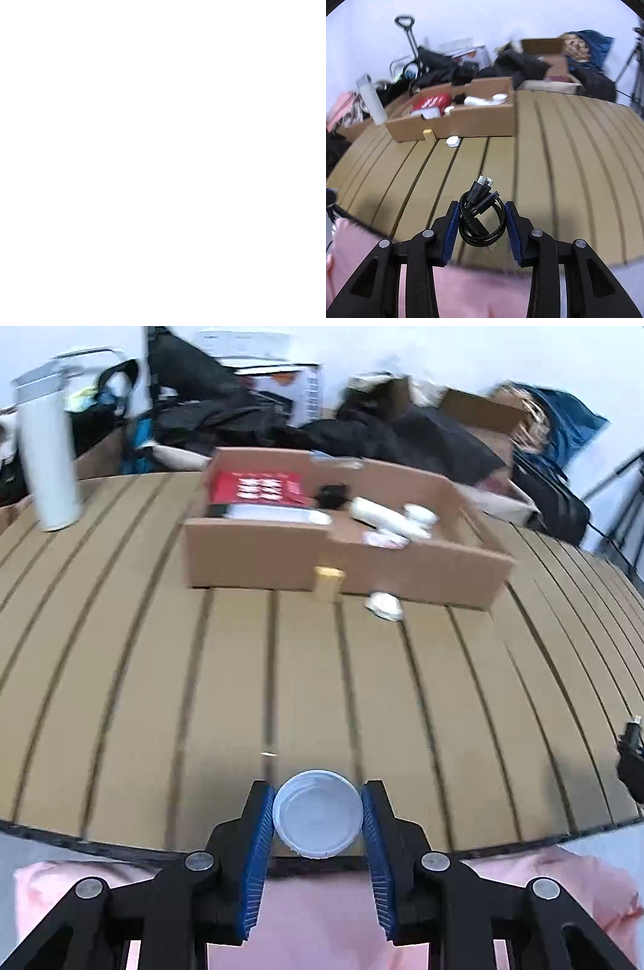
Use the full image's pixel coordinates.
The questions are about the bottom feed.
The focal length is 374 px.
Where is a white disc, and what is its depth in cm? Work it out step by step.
Position in the image: (384, 606)
Edges: (367, 598), (402, 613)
Span in pixels = √((402 − 367)² + (613 − 598)²) = 38 px
Actual span ≈ 3.5 cm
Depth = focal length × actual span / span in pixels = 374 × 3.5 / 38 = 34.4 cm
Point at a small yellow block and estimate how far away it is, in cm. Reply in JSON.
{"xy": [329, 584], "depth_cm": 30.9}
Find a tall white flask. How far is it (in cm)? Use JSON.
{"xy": [47, 457], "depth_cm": 27.5}
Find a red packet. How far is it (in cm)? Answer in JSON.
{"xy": [259, 487], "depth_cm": 37.6}
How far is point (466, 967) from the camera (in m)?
0.05
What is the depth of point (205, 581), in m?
0.31
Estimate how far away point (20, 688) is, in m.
0.23
